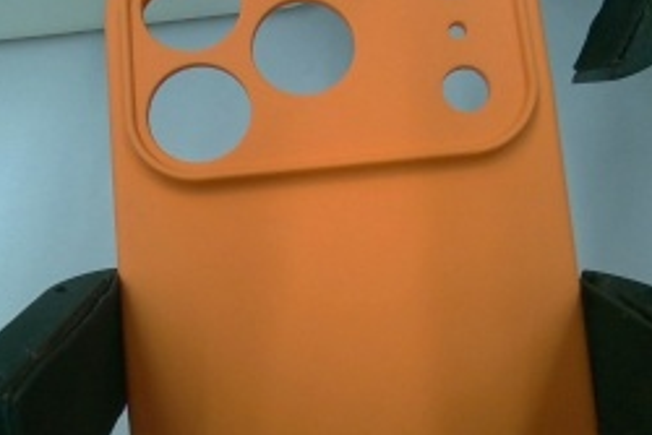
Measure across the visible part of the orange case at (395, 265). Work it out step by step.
Actual size ~ 6.8 cm
Edges: (122, 286), (572, 252)
Apparent size = sqrt((572 - 122)**2 + (286 - 252)**2) = 451 px
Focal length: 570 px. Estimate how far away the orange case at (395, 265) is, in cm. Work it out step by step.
Depth = focal length * actual size / apparent size = 570 * 6.8 / 451 = 8.6 cm
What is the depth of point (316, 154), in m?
0.085
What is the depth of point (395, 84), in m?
0.087
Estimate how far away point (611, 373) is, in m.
0.079
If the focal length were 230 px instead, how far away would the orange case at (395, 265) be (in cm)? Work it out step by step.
Depth = focal length * actual size / apparent size = 230 * 6.8 / 451 = 3.5 cm
